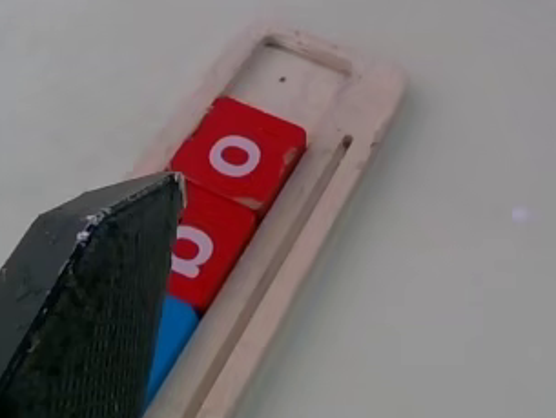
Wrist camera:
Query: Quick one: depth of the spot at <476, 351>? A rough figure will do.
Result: about 0.19 m
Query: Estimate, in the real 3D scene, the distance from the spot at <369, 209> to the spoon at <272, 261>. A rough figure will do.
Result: no spoon in view
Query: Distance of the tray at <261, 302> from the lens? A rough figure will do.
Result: about 0.19 m
